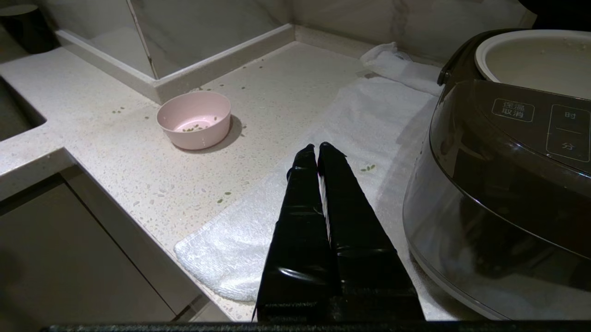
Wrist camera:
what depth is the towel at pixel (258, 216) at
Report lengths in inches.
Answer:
14.6 in
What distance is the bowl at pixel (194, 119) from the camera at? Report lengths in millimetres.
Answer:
532 mm
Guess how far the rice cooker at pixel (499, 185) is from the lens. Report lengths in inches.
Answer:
6.9 in
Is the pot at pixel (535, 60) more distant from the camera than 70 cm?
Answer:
No
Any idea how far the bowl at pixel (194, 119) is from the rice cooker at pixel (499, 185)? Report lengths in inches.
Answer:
18.9 in
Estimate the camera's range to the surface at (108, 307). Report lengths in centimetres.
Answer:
74.5 cm
